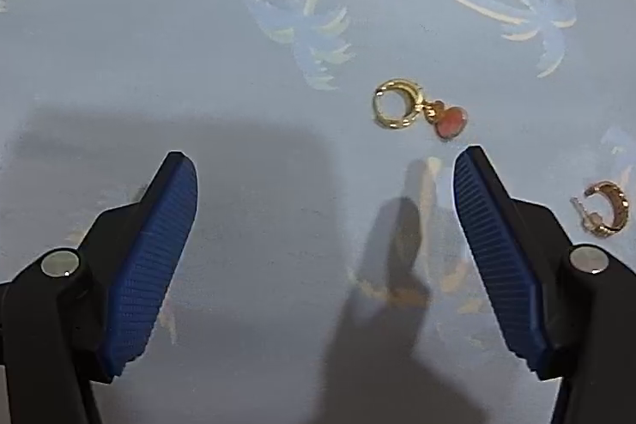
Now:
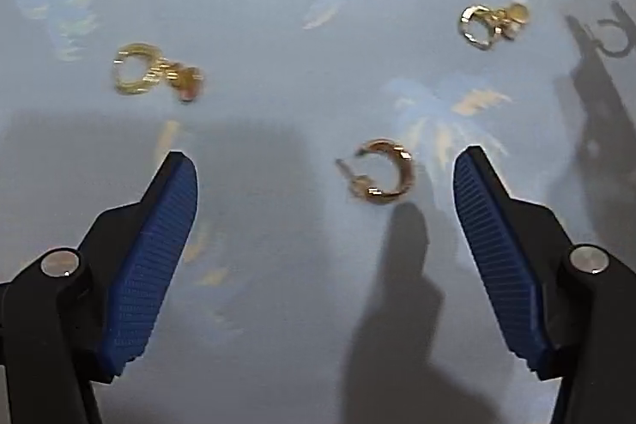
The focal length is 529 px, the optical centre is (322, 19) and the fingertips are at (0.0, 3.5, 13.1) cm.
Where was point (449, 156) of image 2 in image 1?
out of view
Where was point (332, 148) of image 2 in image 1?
[567, 187]
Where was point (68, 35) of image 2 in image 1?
[320, 63]
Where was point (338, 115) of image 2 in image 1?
[570, 157]
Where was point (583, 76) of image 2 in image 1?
out of view
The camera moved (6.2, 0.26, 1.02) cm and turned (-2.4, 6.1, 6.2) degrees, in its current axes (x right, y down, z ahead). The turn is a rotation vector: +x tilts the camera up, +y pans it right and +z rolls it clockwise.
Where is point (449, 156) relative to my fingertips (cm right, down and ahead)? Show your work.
Same point in image 1: out of view, so can't triangulate
Depth by eye ≈ 14.8 cm
Right of the camera ≈ 3.7 cm
Down from the camera ≈ 4.0 cm
From the fingertips = (right, down, depth) − fingertips = (3.7, 4.0, 14.8) − (0.0, 3.5, 13.1) = (3.7, 0.5, 1.7) cm
Between the fingers? maybe
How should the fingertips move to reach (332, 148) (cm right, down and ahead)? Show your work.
Same point in image 1: (567, 187)
Lens distortion: too large to triangulate
Depth by eye ≈ 14.4 cm
Right of the camera = (x − centre x) × depth / focal length = (332 − 322) × 14.4 / 529 = 0.3 cm
Down from the camera = (y − centre y) × depth / focal length = (148 − 19) × 14.4 / 529 = 3.5 cm
From the fingertips = (right, down, depth) − fingertips = (0.3, 3.5, 14.4) − (0.0, 3.5, 13.1) = (0.3, 0.0, 1.3) cm
Between the fingers? maybe
